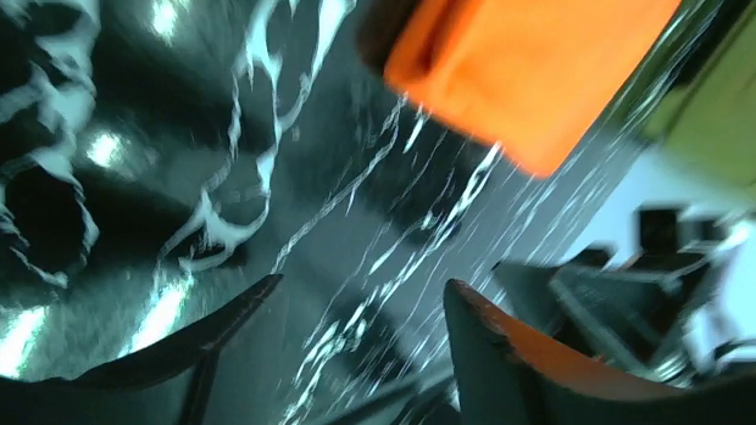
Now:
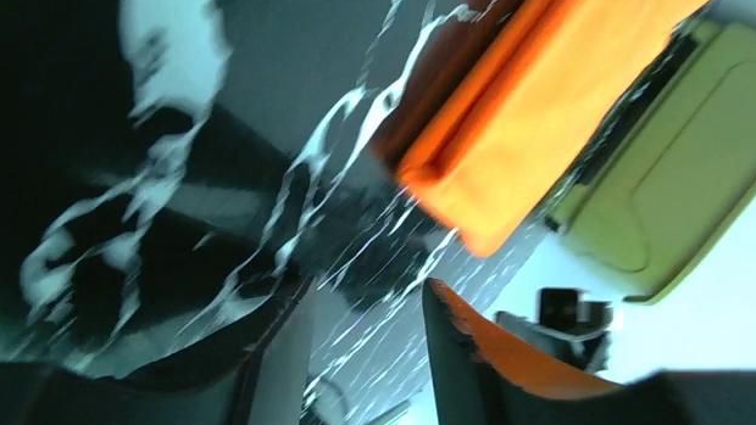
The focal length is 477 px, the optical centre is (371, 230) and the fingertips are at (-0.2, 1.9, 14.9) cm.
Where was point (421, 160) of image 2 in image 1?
[410, 56]
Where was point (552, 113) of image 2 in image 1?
out of view
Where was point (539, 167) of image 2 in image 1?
[586, 61]
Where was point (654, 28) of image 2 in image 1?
out of view
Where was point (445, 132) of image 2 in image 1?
[434, 18]
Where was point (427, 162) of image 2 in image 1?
[418, 58]
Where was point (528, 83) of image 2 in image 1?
out of view
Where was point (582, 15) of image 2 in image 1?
out of view
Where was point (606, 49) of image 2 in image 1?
out of view
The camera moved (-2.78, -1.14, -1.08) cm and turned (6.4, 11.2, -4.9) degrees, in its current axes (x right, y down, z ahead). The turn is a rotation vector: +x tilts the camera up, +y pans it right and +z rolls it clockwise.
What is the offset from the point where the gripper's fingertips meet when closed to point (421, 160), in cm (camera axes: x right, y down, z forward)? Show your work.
Match in image 1: (410, 56)
Lens distortion: small
With the camera's turn undone = (410, 56) rotated by (-6.4, -11.2, 4.9) degrees = (329, 114)
Shift in x = 329 - 421 = -92 px
Pixels from centre = 329 - 371 = -42 px
Depth = (focal length · move right - pixels from centre · move ahead) / shift = (477 · (-2.78) - (-42) · (-1.08)) / (-92) = (-1326.06 - 45.36) / (-92) = -1371.42 / (-92) = 14.9 cm
Right of the camera = (x - centre x) · depth / focal length = (421 - 371) · 14.9 / 477 = 1.6 cm
Down from the camera = (y - centre y) · depth / focal length = (160 - 230) · 14.9 / 477 = -2.2 cm
Offset = (right, down, depth) - fingertips = (1.6, -2.2, 14.9) - (-0.2, 1.9, 14.9) = (1.8, -4.1, 0.0) cm
Between the fingers? no
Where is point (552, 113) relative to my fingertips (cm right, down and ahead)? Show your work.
Match in image 1: out of view, so can't triangulate
Depth ≈ 19.7 cm
Right of the camera = (x - centre x) · depth / focal length = (552 - 371) · 19.7 / 477 = 7.5 cm
Down from the camera = (y - centre y) · depth / focal length = (113 - 230) · 19.7 / 477 = -4.8 cm
Offset = (right, down, depth) - fingertips = (7.5, -4.8, 19.7) - (-0.2, 1.9, 14.9) = (7.7, -6.7, 4.8) cm
Between the fingers? no
